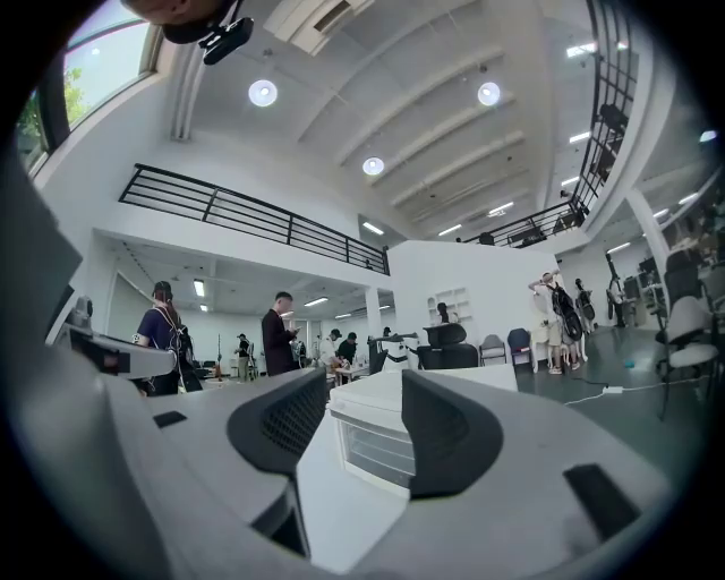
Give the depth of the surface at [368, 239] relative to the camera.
approximately 7.49 m
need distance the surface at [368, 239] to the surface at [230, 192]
approximately 5.72 m
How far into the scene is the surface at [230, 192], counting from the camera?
approximately 2.47 m
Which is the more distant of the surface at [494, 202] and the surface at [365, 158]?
the surface at [494, 202]
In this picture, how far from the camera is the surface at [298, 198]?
approximately 3.78 m
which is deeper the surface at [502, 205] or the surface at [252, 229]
the surface at [502, 205]
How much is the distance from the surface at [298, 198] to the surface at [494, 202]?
approximately 8.05 m
